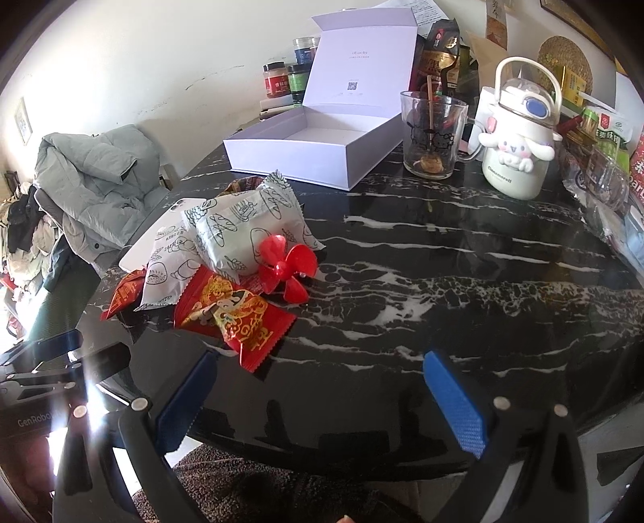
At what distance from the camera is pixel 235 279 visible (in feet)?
0.606

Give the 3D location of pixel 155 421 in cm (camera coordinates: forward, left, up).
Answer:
(5.5, 5.2, -4.5)

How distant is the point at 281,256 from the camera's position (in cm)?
18.0

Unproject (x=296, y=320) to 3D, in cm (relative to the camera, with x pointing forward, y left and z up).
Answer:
(18.0, 1.7, -3.1)

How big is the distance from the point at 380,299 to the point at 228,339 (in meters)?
0.114

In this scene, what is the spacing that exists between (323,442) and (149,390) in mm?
144

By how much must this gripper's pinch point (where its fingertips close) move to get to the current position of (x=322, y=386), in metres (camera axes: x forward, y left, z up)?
(0.017, -0.001, -0.032)

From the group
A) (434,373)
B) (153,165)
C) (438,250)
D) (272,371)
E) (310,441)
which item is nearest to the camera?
(434,373)

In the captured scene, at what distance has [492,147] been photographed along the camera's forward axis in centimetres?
21.4

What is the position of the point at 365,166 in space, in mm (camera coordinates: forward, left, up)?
(295, -60, 145)

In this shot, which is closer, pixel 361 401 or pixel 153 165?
pixel 361 401

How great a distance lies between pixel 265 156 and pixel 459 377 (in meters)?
0.340

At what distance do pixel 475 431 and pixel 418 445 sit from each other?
7.8 cm

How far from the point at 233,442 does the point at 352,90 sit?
0.545 metres

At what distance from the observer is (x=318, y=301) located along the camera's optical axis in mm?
188

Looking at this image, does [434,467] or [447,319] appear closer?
[434,467]

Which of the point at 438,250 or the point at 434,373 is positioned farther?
the point at 438,250

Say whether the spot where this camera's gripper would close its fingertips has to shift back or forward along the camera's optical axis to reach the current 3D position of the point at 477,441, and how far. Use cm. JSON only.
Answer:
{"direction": "back", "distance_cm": 7.7}

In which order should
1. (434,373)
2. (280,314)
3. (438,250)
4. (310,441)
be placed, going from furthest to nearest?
(438,250) > (280,314) > (310,441) > (434,373)

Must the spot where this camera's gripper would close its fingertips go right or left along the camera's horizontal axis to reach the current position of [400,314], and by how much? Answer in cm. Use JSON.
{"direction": "right", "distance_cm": 5.8}

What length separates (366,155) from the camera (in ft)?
0.929

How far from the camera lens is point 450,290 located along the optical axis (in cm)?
17.8

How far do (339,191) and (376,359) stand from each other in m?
0.206

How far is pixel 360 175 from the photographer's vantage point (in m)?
0.291

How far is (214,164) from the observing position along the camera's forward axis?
0.419 metres

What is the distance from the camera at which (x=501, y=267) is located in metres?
0.184

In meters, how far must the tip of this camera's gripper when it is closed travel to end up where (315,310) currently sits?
0.056
